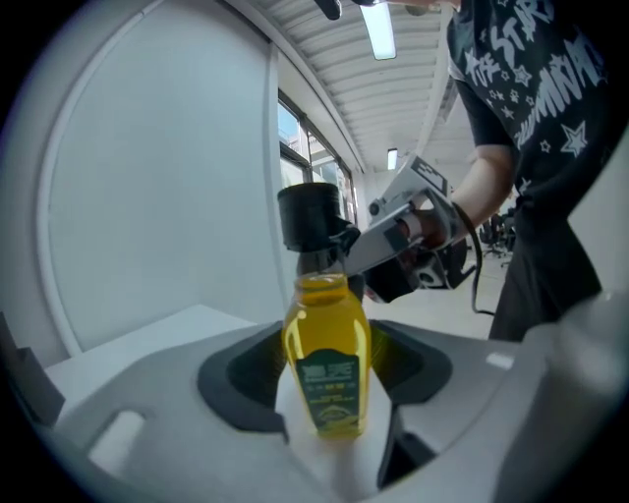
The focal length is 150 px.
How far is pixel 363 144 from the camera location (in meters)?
2.661

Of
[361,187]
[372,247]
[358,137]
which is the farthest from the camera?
[361,187]

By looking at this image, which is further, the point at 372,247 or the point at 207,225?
the point at 207,225

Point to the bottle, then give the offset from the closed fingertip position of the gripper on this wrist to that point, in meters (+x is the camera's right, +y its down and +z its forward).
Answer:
[323,344], offset (-0.005, 0.004, -0.030)

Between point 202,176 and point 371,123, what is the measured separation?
2.787 metres

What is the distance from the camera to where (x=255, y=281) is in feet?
2.144

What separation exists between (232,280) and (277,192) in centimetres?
52.0

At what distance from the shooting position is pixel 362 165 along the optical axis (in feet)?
10.563

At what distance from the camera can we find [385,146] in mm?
2690

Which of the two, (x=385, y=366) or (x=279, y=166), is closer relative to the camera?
(x=385, y=366)

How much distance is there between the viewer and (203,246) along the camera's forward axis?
450mm

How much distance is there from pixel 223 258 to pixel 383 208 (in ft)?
1.897

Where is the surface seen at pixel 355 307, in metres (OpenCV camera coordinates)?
(0.023, 0.038, 0.090)

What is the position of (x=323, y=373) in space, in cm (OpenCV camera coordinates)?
(0.3, 8.5, 8.2)

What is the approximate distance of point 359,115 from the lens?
182.9cm

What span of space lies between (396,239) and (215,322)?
428 mm

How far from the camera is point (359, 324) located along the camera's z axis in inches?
3.36

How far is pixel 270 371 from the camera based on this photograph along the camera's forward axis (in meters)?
0.078
